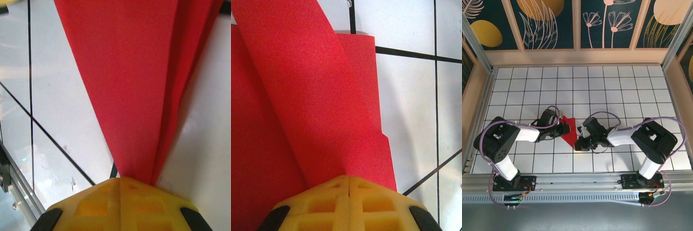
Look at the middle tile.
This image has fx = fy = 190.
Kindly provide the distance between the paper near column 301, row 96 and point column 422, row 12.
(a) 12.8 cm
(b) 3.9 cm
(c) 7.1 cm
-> a
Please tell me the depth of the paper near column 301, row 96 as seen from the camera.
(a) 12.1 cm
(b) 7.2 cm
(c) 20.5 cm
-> b
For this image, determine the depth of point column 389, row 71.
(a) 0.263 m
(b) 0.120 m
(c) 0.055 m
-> b
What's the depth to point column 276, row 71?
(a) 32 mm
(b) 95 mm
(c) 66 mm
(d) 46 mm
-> c
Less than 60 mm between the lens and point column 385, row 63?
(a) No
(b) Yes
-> a
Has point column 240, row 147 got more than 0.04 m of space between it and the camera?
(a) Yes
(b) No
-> a
